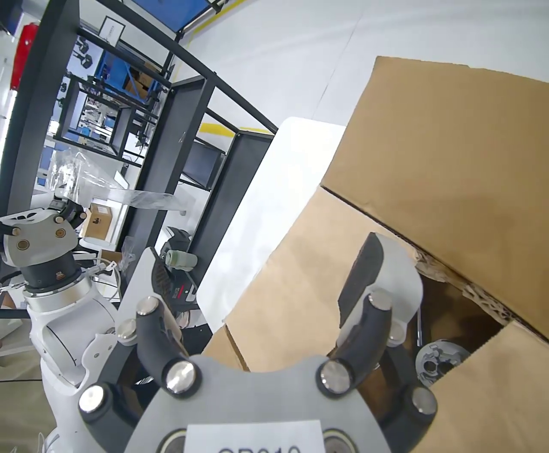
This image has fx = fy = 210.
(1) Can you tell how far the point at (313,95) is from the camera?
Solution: 126.8 cm
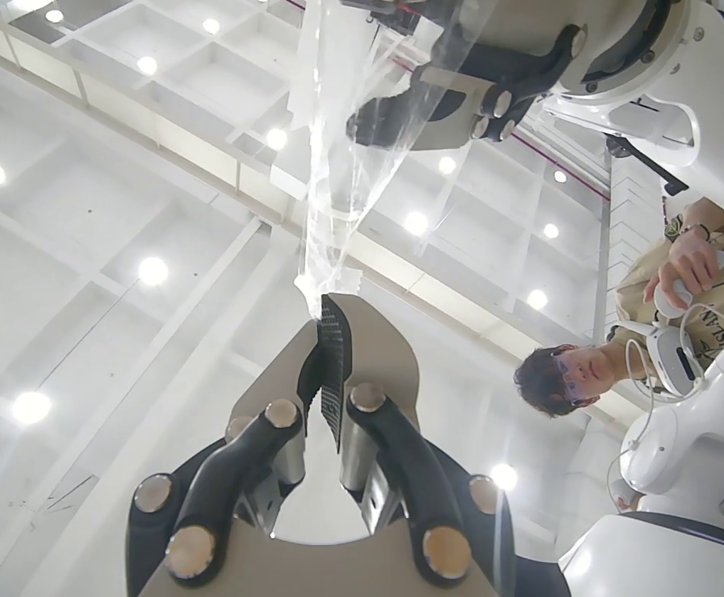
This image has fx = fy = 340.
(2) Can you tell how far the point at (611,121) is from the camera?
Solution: 23.2 cm
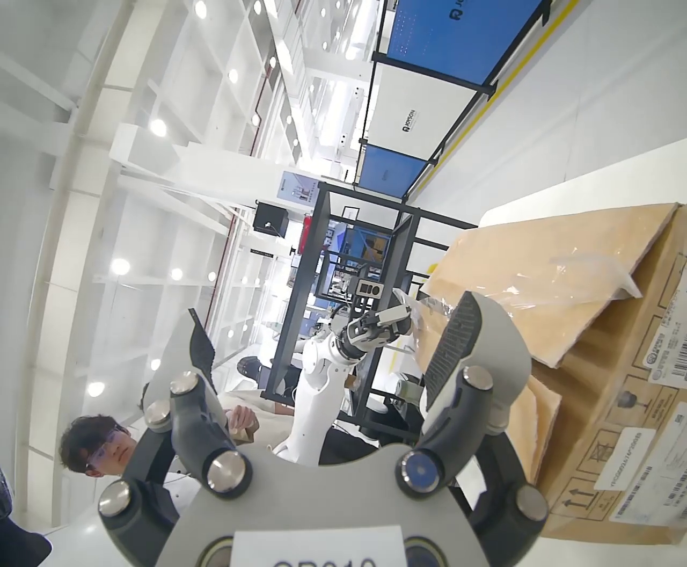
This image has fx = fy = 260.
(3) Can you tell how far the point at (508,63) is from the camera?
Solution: 203.0 cm
